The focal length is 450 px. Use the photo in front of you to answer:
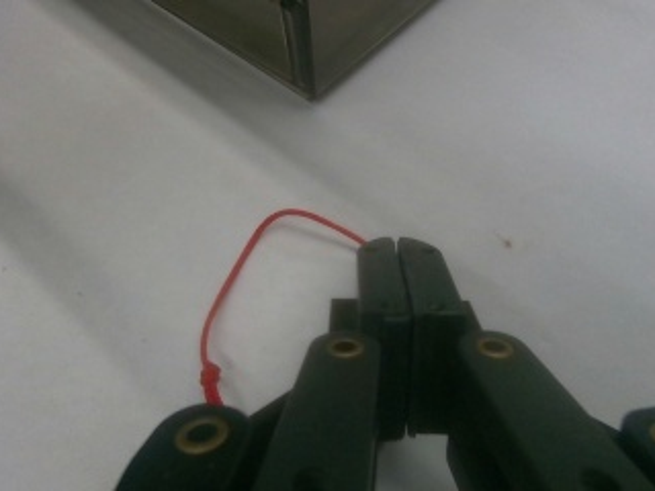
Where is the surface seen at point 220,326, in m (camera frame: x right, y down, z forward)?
(-0.028, 0.021, 0.117)

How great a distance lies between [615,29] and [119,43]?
0.183 meters

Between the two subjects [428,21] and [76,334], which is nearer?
[76,334]

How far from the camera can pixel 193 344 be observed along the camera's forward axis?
116 mm

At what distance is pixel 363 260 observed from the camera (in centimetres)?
9.3

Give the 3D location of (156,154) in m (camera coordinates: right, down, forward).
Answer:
(-0.053, -0.028, 0.142)

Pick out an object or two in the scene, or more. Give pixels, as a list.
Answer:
- thin red string (238, 271)

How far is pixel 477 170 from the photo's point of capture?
133mm

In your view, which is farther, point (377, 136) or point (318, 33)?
point (377, 136)

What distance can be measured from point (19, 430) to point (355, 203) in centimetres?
10.0

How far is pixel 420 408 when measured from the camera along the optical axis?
0.079 metres

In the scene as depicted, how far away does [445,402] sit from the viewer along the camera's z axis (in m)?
0.078

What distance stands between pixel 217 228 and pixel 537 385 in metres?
0.095

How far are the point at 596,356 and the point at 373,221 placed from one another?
0.068m

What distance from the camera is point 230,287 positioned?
12.1cm

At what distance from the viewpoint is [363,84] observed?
0.150 meters

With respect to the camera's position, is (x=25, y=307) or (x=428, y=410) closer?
(x=428, y=410)

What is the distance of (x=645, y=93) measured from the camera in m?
0.144
